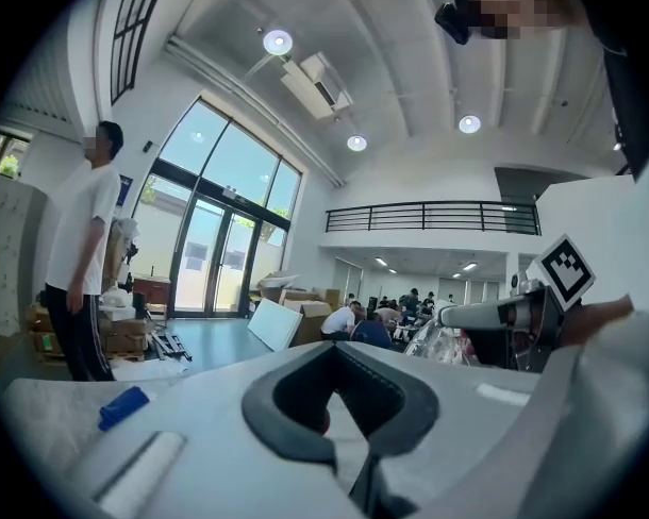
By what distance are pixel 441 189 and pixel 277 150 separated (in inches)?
175.39

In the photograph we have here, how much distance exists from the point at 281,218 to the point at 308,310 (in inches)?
106.37

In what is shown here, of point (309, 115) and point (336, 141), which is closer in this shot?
point (309, 115)

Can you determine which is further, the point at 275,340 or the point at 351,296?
the point at 351,296

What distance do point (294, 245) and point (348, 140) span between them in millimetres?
3124

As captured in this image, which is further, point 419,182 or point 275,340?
point 419,182

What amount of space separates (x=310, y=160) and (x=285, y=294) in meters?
4.005

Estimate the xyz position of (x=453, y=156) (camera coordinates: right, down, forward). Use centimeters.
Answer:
(356.6, -290.8, 326.9)

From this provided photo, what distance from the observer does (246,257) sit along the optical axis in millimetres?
3499

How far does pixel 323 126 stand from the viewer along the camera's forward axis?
3986 mm

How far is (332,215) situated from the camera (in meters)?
5.298

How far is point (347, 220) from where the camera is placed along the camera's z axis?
4931mm

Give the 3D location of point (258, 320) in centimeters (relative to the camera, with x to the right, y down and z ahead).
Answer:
(-124.4, 113.4, 277.5)

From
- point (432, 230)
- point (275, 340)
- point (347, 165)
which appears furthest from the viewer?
point (347, 165)

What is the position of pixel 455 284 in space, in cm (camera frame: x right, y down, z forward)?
(600.1, 113.2, 602.2)

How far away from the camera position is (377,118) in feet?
11.566

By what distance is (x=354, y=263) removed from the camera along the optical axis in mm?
7586

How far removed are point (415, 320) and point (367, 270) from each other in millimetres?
6554

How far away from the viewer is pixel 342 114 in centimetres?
352.4

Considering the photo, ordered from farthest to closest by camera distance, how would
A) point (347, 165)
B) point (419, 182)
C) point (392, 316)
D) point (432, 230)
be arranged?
point (347, 165) > point (419, 182) > point (432, 230) > point (392, 316)

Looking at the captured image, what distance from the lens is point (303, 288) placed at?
467.9 centimetres

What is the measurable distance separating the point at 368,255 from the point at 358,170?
10.331 ft

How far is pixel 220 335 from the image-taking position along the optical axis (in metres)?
2.230
